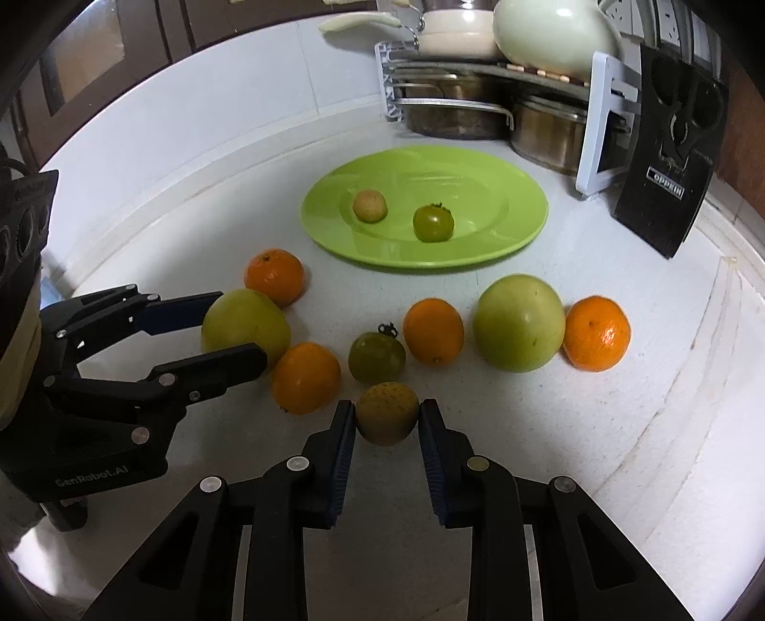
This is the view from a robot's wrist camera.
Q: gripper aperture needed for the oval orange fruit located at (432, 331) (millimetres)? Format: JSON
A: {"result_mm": 30}
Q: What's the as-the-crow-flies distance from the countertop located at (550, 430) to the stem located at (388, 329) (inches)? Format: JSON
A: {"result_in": 3.9}
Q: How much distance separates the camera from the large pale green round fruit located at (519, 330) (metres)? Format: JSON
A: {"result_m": 0.124}
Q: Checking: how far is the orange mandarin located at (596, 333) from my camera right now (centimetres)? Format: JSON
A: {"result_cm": 12.0}
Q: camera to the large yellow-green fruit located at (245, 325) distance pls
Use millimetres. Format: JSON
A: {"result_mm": 129}
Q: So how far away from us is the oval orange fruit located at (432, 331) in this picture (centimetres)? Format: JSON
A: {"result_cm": 14.2}
